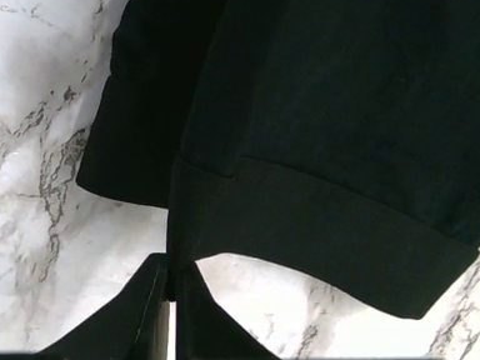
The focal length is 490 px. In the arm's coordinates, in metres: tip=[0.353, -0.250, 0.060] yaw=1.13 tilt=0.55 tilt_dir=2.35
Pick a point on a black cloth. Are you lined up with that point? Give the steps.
Black cloth: at (344, 83)
Where the gripper would land: (153, 218)
Error right in the picture ≈ 0.067 m
Error up in the picture ≈ 0.050 m
Picture right, in the arm's axes = (cos(yaw), sin(yaw)) = (cos(1.13), sin(1.13)) = (0.427, 0.904)
Picture up, in the arm's axes = (-sin(yaw), cos(yaw)) = (-0.904, 0.427)
Move = error right * picture right + error up * picture up = 0.067 * (0.427, 0.904) + 0.050 * (-0.904, 0.427) = (-0.017, 0.082) m
New position = tip + move = (0.353, -0.250) + (-0.017, 0.082) = (0.336, -0.168) m
Distance to move = sqrt((-0.017)^2 + 0.082^2) = 0.084 m
Lined up (within 0.02 m)? 0.084 >= 0.02, so no
